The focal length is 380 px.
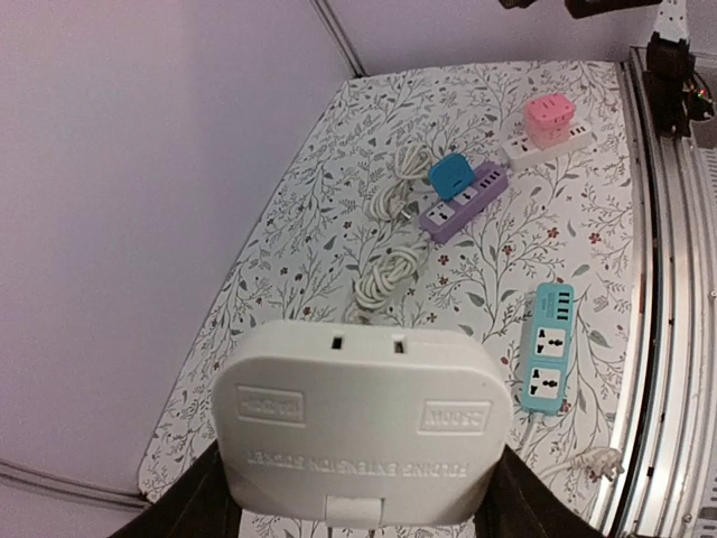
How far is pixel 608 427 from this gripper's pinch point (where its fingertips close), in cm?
40.4

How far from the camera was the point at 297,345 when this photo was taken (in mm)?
75

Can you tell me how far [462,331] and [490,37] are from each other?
0.72 m

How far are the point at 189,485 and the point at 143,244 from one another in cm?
62.3

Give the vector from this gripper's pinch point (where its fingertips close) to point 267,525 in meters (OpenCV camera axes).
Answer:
(-0.125, 0.317, 0.353)

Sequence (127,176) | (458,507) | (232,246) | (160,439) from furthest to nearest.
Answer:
(232,246) > (160,439) > (127,176) > (458,507)

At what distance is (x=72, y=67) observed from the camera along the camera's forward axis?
425 mm

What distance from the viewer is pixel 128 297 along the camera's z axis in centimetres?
57.4

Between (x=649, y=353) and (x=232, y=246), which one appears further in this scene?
(x=232, y=246)

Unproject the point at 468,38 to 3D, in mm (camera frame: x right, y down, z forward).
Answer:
(279, -553, 802)

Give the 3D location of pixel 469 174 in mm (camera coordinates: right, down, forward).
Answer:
(176, -137, 559)

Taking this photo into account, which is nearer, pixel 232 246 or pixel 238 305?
pixel 238 305

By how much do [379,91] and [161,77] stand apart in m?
0.52

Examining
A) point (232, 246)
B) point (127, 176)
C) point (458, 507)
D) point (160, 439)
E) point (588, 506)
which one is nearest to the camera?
point (458, 507)

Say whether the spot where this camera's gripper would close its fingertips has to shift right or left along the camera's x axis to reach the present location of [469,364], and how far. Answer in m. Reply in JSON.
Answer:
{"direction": "right", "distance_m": 0.022}

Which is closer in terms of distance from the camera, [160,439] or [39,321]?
[39,321]

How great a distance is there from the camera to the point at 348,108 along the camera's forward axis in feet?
2.94

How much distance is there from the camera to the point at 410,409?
0.07m

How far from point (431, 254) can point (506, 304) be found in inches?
5.62

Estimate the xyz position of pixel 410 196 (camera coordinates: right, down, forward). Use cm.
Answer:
(9.6, -11.6, 65.2)

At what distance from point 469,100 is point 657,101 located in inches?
15.14

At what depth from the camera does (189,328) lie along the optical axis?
68.7 cm

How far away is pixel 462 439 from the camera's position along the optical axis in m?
0.07

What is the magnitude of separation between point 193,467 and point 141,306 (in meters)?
0.62

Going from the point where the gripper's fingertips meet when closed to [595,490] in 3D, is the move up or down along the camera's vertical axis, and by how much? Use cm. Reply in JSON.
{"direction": "down", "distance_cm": 19.6}

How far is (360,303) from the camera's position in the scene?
0.58 m

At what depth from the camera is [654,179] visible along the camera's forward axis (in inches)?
18.31
